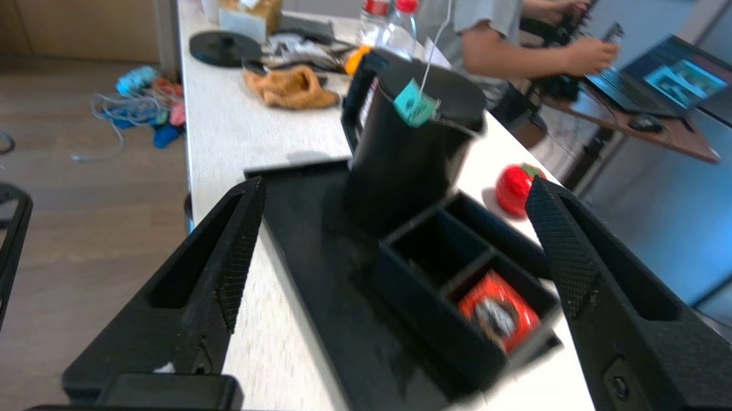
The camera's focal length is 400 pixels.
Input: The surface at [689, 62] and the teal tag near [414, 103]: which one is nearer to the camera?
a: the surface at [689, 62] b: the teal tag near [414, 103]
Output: b: the teal tag near [414, 103]
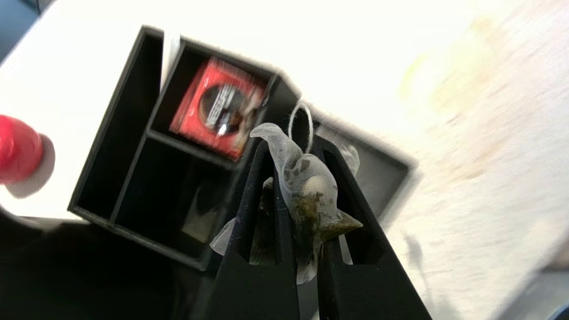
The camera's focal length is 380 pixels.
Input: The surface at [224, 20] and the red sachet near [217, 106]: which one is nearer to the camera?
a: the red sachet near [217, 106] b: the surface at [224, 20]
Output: a: the red sachet near [217, 106]
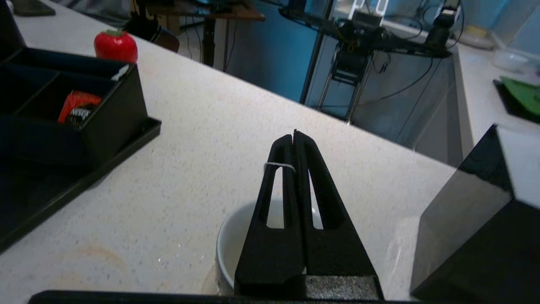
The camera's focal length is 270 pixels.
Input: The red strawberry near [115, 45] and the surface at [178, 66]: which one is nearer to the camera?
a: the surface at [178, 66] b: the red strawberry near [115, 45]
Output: b: the red strawberry near [115, 45]
